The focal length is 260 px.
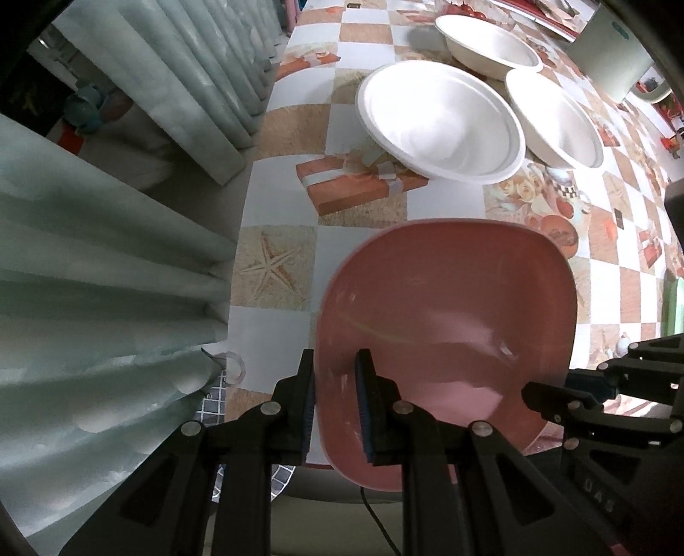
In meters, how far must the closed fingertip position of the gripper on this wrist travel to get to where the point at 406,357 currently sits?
0.04

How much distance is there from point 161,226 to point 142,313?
6.64 inches

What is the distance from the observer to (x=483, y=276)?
13.4 cm

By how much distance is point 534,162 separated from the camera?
0.17m

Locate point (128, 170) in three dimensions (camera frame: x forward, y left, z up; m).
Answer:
(0.799, 0.915, 0.522)

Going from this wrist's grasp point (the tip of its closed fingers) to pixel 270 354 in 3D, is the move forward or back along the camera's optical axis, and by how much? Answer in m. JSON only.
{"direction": "forward", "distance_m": 0.041}

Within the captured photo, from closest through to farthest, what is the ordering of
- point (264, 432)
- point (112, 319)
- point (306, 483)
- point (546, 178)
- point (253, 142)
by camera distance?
1. point (264, 432)
2. point (546, 178)
3. point (112, 319)
4. point (306, 483)
5. point (253, 142)

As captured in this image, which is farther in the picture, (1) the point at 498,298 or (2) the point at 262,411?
(1) the point at 498,298

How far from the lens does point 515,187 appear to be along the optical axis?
16.7 cm

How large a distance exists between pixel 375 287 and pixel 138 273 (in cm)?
43.9

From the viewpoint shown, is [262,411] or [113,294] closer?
[262,411]

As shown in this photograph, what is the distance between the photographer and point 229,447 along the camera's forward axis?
6.3cm

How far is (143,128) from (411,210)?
134.0 centimetres

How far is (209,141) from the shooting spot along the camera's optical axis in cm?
55.0

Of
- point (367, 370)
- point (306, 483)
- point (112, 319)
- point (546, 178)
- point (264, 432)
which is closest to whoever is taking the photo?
point (264, 432)

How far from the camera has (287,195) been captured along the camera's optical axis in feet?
0.59

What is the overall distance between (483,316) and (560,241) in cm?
11.6

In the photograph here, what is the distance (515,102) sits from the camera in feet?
0.43

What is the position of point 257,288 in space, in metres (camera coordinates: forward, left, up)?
(0.176, 0.055, 0.001)

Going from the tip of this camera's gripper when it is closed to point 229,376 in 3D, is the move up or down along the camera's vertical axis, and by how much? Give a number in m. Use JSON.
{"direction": "down", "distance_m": 0.027}

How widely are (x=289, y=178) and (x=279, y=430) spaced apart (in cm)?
16.7

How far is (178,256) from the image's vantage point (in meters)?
0.51

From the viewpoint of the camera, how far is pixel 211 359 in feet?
2.17

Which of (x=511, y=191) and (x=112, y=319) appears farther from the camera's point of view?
(x=112, y=319)

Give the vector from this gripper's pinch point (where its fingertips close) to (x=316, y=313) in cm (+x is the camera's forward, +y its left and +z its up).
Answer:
(4.0, 1.3, 1.9)

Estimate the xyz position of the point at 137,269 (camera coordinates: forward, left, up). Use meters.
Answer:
(0.367, 0.350, 0.036)

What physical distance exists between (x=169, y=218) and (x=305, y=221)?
1.337 ft
